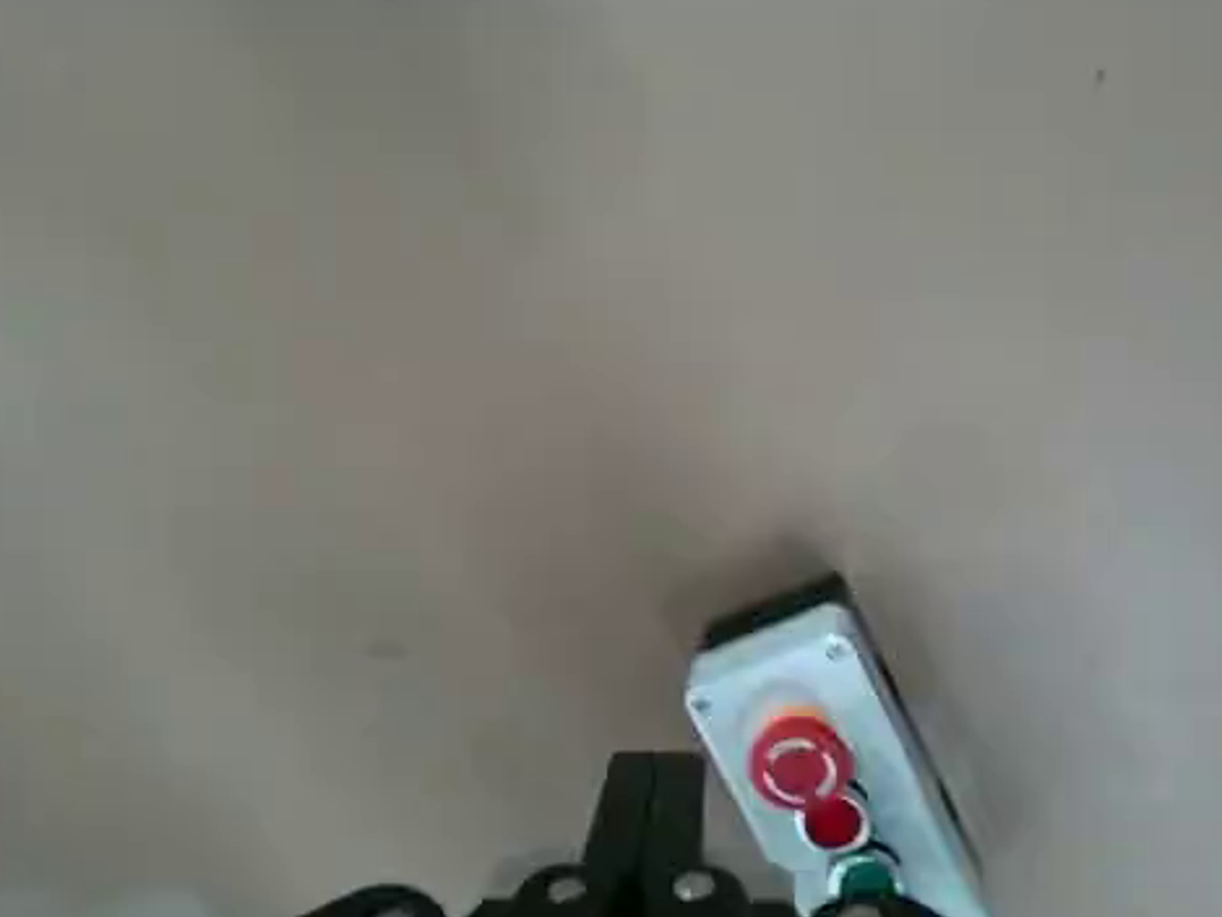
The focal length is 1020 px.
is the large red button at [801, 764] thinner than 2 in across
Reply YES or NO.
YES

